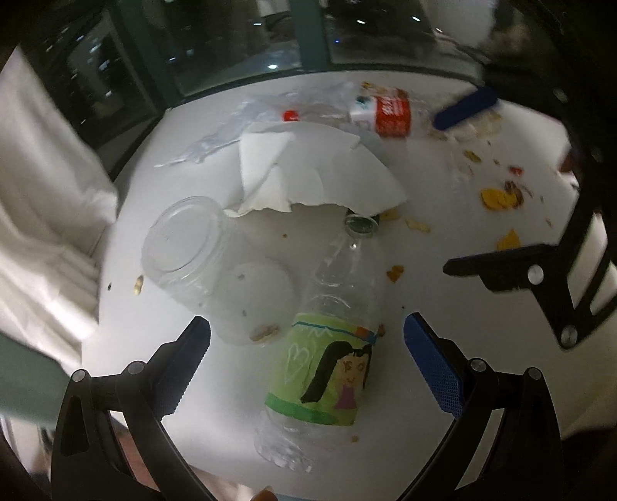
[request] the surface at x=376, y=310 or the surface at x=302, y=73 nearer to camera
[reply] the surface at x=376, y=310
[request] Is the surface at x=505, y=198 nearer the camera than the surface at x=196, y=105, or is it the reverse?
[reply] the surface at x=505, y=198
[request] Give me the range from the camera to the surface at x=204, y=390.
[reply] 173 mm
